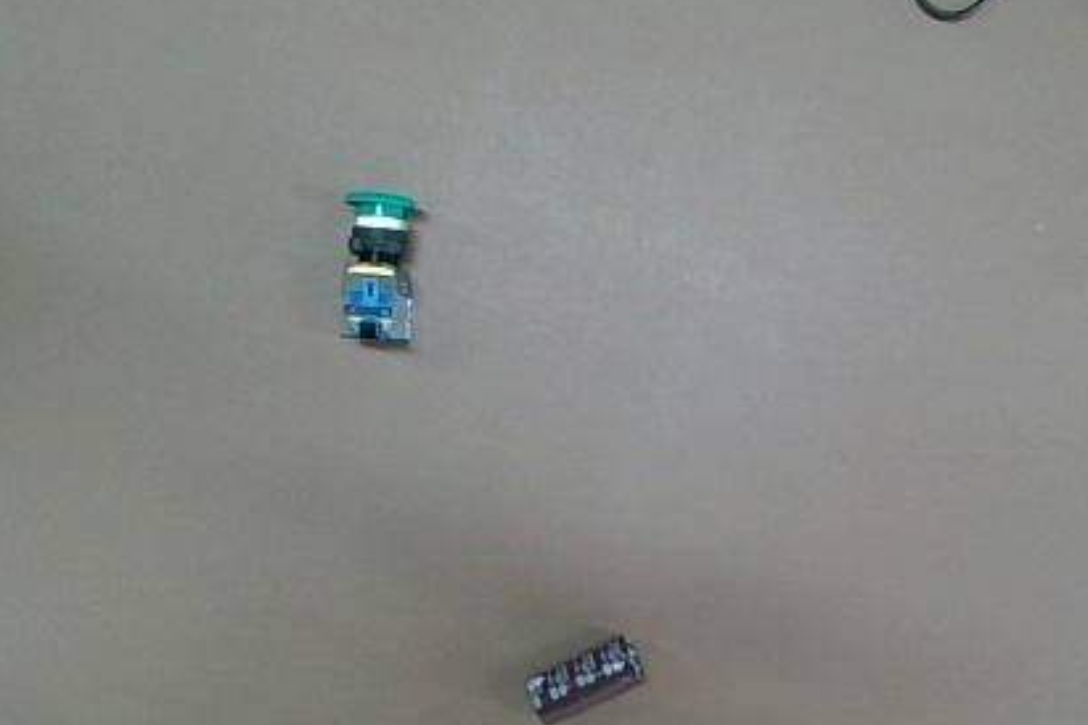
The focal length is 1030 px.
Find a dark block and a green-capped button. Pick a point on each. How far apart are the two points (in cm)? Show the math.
Dark block: at (586, 681), depth ≈ 57.4 cm
Green-capped button: at (377, 268), depth ≈ 53.9 cm
Difference in the image plane ≈ 24.9 cm
Depth difference = 57.4 − 53.9 = 3.5 cm
Straight-line distance = √(difference in the image plane² + depth difference²) = √(24.9² + 3.5²) = 25.1 cm
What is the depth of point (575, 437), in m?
0.587
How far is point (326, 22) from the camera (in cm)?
56.1
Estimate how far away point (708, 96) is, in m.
0.574
